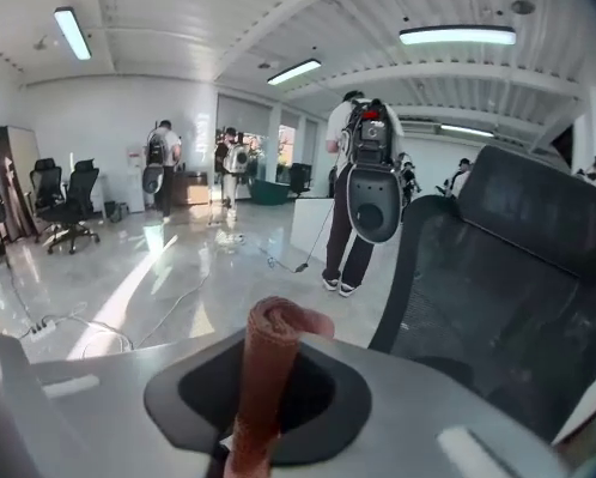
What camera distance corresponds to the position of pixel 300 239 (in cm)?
232.1

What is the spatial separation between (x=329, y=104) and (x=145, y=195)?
507.5 centimetres

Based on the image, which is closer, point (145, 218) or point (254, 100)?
point (145, 218)

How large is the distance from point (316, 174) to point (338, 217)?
469.0 centimetres

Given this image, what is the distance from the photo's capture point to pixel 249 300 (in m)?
1.297

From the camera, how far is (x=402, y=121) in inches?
168.03

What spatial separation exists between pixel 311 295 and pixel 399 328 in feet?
4.011

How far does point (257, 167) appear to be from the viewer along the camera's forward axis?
4.628 m

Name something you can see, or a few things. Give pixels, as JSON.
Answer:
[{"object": "rolled pink cloth", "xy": [261, 404]}]

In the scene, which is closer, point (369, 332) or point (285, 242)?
point (369, 332)

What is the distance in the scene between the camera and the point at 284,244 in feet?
7.696

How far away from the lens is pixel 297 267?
6.151 feet

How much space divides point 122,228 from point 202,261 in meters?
1.739

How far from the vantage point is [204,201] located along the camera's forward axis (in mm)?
3550

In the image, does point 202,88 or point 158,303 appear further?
point 202,88

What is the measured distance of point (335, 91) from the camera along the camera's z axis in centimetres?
346.1

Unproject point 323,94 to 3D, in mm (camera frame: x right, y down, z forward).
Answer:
(723, -3402, 3656)

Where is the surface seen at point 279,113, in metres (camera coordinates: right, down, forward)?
(-0.405, -3.449, 4.370)
